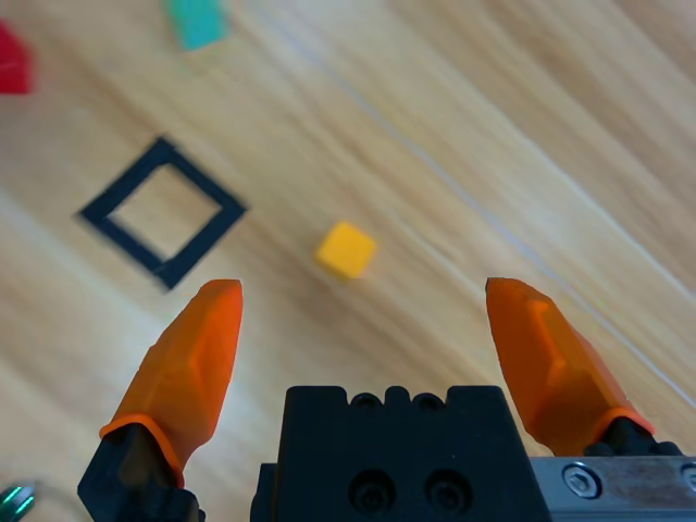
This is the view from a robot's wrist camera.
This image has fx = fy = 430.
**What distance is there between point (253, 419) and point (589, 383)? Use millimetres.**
Approximately 320 mm.

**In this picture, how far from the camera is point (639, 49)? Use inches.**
The depth is 20.1 in.

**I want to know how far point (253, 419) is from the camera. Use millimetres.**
That's 367 mm.

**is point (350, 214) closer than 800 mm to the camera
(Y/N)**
Y

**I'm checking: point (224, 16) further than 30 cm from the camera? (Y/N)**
Y

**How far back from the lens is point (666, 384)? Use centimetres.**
Depth: 46.1 cm.

